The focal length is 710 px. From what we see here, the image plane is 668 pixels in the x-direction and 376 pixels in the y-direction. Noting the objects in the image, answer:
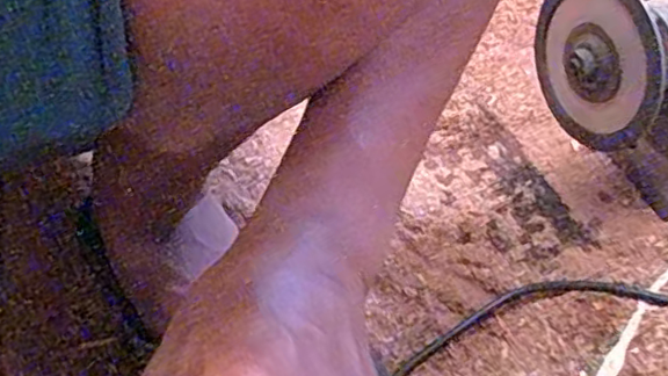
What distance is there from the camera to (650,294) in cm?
49.0

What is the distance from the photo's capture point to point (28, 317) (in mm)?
407

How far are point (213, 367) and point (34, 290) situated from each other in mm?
243

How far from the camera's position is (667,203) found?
572 millimetres

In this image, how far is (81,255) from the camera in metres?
0.407

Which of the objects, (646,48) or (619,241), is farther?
(619,241)

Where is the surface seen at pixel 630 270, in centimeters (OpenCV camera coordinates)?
(21.4, 6.0, 50.8)

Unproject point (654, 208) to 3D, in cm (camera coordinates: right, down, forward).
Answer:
(26.1, 1.6, 56.9)

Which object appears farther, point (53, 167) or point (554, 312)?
point (554, 312)

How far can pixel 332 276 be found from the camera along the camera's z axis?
0.879ft

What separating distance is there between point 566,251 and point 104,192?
328mm

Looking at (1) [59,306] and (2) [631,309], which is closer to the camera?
(1) [59,306]

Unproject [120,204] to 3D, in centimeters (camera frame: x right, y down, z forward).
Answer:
(-12.0, 0.9, 40.2)

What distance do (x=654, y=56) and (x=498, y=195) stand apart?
174 mm

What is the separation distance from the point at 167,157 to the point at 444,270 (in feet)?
0.722

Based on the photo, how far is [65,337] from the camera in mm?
404

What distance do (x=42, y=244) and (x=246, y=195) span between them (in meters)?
0.162

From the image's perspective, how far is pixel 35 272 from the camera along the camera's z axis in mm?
409

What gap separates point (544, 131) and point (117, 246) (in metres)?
0.389

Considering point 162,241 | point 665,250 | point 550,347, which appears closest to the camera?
point 162,241

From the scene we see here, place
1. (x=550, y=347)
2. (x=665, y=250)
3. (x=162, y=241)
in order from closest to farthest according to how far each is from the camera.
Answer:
(x=162, y=241) → (x=550, y=347) → (x=665, y=250)

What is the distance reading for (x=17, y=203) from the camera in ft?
1.341

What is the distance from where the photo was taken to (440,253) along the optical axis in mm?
516
